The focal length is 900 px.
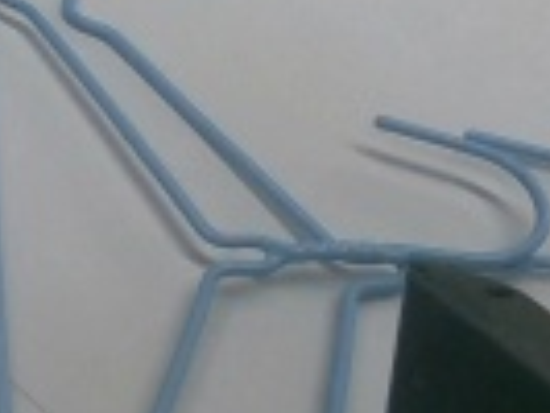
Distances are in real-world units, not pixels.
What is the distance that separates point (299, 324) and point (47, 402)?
0.238 feet

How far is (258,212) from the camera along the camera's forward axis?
0.916 feet

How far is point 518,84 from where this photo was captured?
0.340 m

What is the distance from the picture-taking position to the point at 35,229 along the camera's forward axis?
25.9 cm

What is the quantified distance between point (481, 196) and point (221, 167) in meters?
0.080

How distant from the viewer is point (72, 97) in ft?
0.989

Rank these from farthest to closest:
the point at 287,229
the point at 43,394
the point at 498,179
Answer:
1. the point at 498,179
2. the point at 287,229
3. the point at 43,394

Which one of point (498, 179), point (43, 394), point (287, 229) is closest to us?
point (43, 394)

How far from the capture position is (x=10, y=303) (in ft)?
0.782

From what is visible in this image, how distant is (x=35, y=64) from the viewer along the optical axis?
310 millimetres

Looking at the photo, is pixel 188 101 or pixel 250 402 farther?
pixel 188 101

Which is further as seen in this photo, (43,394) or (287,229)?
(287,229)

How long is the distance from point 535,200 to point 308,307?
0.282ft

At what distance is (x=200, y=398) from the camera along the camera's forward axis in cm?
22.9

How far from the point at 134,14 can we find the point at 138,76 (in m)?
0.036

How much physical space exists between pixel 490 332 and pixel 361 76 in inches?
9.71

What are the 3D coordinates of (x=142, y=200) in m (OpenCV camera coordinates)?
(-0.040, -0.002, 0.274)

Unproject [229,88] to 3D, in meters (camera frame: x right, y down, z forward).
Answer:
(-0.017, -0.040, 0.316)

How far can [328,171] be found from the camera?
295mm

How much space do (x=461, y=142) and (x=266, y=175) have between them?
0.066m

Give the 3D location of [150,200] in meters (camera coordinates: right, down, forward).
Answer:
(-0.038, -0.002, 0.274)

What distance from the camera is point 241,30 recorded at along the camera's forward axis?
340mm

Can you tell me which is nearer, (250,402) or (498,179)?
(250,402)
